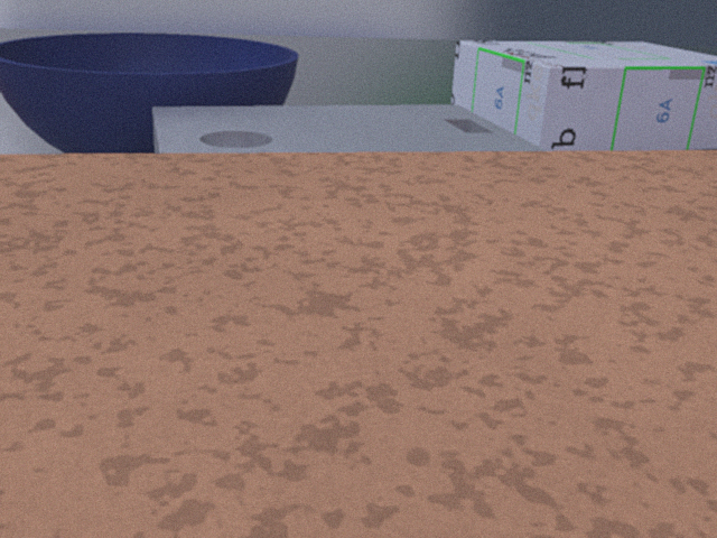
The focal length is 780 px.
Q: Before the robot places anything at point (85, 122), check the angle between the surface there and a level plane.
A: approx. 62°
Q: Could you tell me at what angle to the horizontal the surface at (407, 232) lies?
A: approx. 0°
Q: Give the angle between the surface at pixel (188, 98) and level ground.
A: approx. 77°
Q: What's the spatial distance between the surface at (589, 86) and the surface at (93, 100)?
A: approx. 254mm
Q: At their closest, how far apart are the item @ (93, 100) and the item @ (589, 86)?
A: approx. 127mm
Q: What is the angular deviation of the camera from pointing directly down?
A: approx. 67°
